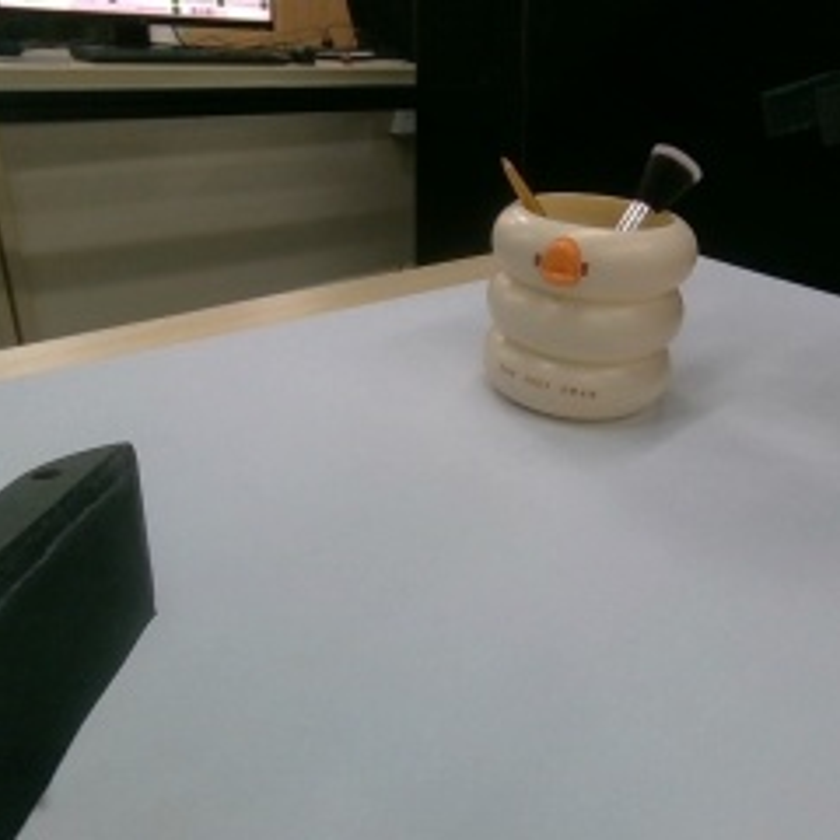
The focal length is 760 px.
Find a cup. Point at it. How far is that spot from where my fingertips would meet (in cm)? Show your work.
Where the fingertips would meet: at (496, 471), depth ≈ 11.4 cm
Cup: at (582, 288), depth ≈ 35.3 cm
Forward = object depth − fingertip depth = 35.3 − 11.4 = 23.9 cm
Right of the fingertips ≈ 6.0 cm
Down from the fingertips ≈ -6.9 cm
Straight-line distance = √(forward² + right² + down²) = √(23.9² + 6.0² + (-6.9)²) = 25.6 cm
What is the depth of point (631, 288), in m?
0.354
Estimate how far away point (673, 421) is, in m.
0.397
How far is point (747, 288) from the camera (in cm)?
61.7
